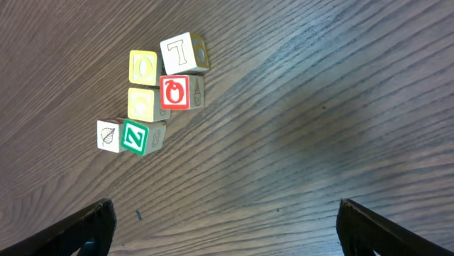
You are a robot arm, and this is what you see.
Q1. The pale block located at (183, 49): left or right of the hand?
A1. left

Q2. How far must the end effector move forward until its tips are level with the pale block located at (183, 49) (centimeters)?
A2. 12.9 centimeters

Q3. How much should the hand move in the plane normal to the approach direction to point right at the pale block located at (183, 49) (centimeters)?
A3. left 3.5 centimeters; up 5.0 centimeters

